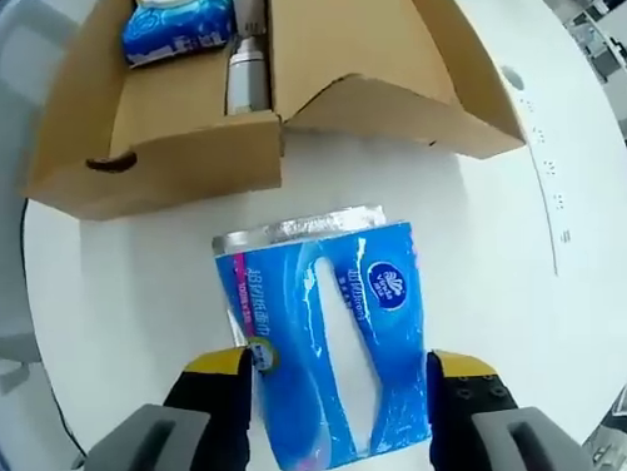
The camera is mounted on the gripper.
- the blue soft tissue pack @ (324, 342) distance to camera: 0.10 m
- nearest to cam (point (249, 326)|point (214, 92)): Point (249, 326)
- depth reading for the box @ (162, 167): 0.10 m
- point (452, 182) range from camera: 0.19 m
- straight-line distance the blue soft tissue pack @ (324, 342) to point (516, 377): 0.23 m
- point (337, 456) observed depth: 0.10 m
- point (318, 222) depth: 0.17 m
